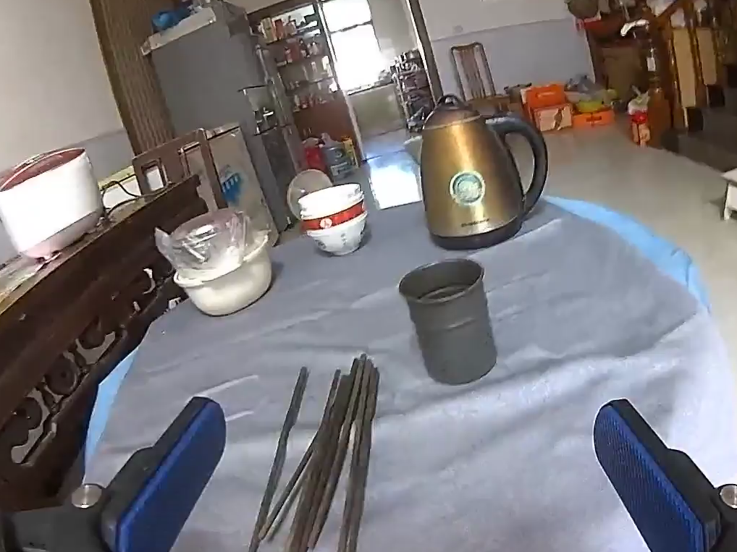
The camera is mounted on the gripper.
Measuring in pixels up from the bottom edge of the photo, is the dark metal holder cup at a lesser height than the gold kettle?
Yes
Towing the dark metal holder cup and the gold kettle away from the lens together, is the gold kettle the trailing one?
No
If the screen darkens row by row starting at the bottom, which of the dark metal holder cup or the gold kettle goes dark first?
The dark metal holder cup
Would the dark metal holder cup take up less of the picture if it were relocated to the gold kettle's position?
Yes
